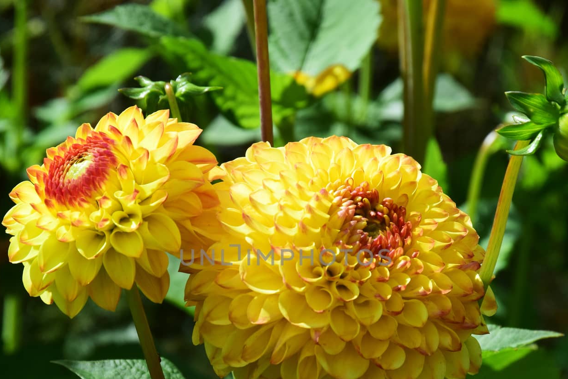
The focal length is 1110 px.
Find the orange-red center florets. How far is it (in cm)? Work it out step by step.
Location: (375, 223)
Edges: (341, 188), (412, 256)
Apparent size = √((412 − 341)² + (256 − 188)²) = 98 px
Real size ≈ 2.6 cm
Depth = focal length × real size ÷ apparent size = 1110 × 2.6 ÷ 98 = 29.4 cm
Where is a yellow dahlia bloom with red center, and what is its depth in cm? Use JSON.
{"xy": [340, 285], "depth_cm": 29.0}
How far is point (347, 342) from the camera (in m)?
0.284
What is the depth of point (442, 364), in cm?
28.2
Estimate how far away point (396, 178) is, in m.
0.297
